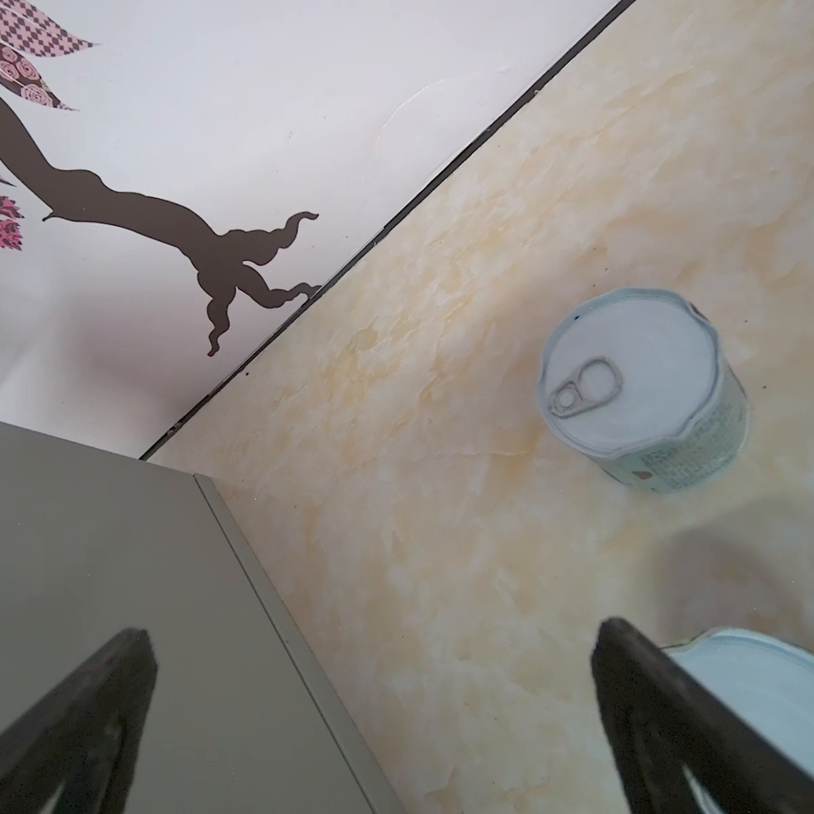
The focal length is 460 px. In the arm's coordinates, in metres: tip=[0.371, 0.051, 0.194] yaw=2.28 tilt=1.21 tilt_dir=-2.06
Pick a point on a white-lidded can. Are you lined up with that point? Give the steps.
White-lidded can: at (641, 397)
Going straight down, the gripper lands at: (651, 679)
Gap right in the image ≈ 0.046 m (as if seen from straight overhead; perspective puts the point's pixel left of the landing spot)
Gap up in the image ≈ 0.089 m
Image right, in the arm's axes = (cos(yaw), sin(yaw)) = (cos(2.28), sin(2.28)) = (-0.651, 0.759)
Image up, in the arm's axes = (-sin(yaw), cos(yaw)) = (-0.759, -0.651)
Move = gap right × image right + gap up × image up = 0.046 × (-0.651, 0.759) + 0.089 × (-0.759, -0.651) = (-0.097, -0.023) m
Goal = tip + move = (0.371, 0.051) + (-0.097, -0.023) = (0.274, 0.028) m
Distance to move = √((-0.097)² + (-0.023)²) = 0.100 m
Lined up (within 0.02 m)? 0.100 ≥ 0.02, so no
